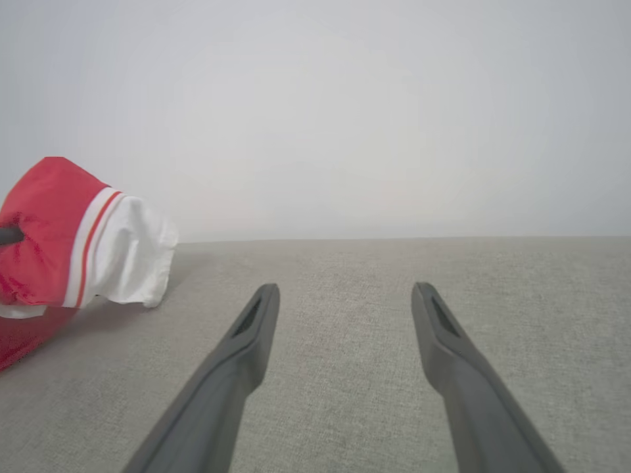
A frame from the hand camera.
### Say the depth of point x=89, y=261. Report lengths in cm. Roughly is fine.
31 centimeters

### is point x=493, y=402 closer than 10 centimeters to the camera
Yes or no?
yes

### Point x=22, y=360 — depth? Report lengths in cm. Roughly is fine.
35 centimeters

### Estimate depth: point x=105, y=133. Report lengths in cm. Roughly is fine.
65 centimeters

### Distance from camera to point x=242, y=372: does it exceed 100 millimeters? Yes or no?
no

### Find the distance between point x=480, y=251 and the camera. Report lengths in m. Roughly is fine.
0.30 meters

